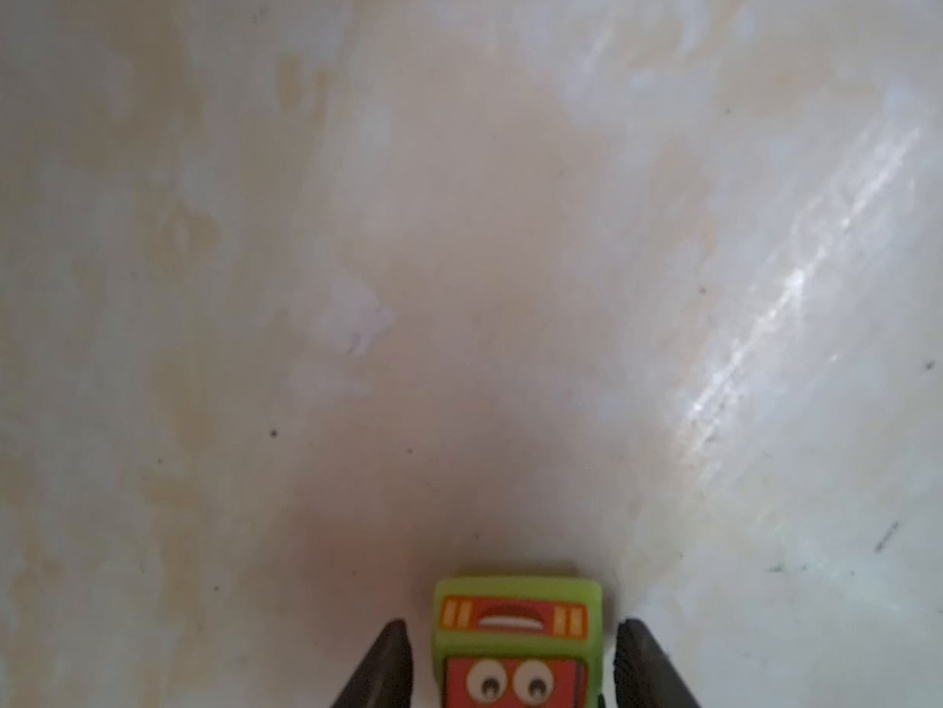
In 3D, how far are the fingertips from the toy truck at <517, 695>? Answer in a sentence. The toy truck at <517, 695> sits 1.5 cm from the gripper's fingertips.
